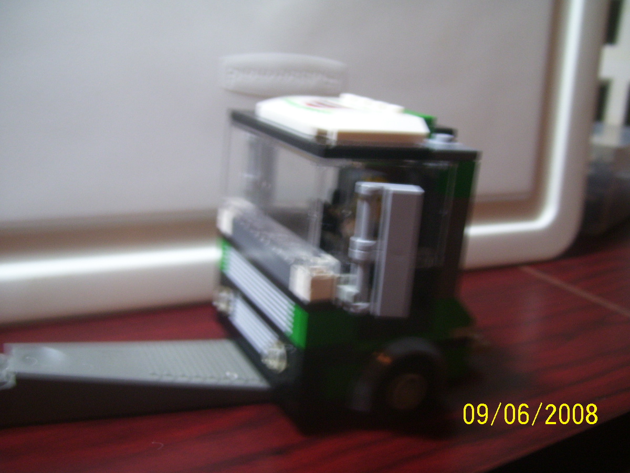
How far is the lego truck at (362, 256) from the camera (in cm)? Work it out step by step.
Edge pixels: (346, 96), (346, 409)
Real size ≈ 9.1 cm
Apparent size = 409 − 96 = 313 px
Focal length ≈ 670 px
Distance from the camera = focal length × real size ÷ apparent size = 670 × 9.1 ÷ 313 = 19.5 cm
